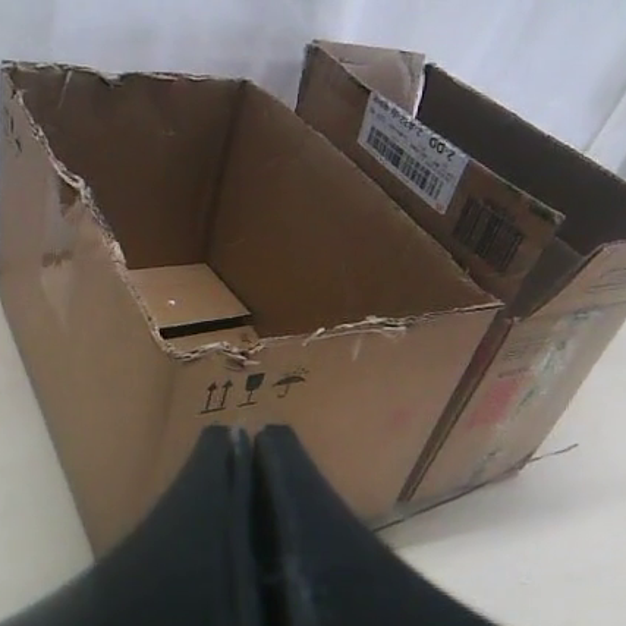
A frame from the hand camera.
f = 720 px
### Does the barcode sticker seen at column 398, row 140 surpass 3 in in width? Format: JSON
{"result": false}

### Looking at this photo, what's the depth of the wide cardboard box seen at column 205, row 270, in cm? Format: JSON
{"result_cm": 74.3}

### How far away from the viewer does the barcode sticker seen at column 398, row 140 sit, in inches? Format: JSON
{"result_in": 20.2}

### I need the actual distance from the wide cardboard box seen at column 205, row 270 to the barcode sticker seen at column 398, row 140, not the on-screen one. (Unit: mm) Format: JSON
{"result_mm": 286}

